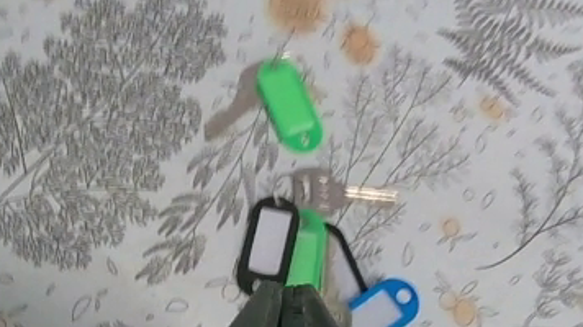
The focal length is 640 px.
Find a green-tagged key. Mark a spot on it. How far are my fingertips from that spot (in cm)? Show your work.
Where the fingertips would meet: at (277, 297), depth ≈ 14.9 cm
Green-tagged key: at (280, 82), depth ≈ 31.0 cm
Ahead = object depth − fingertip depth = 31.0 − 14.9 = 16.1 cm
Right of the fingertips ≈ -0.2 cm
Down from the fingertips ≈ -8.4 cm
Total distance = √(ahead² + right² + down²) = √(16.1² + (-0.2)² + (-8.4)²) = 18.2 cm
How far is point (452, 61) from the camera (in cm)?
35.3
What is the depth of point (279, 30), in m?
0.327
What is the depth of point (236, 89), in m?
0.309
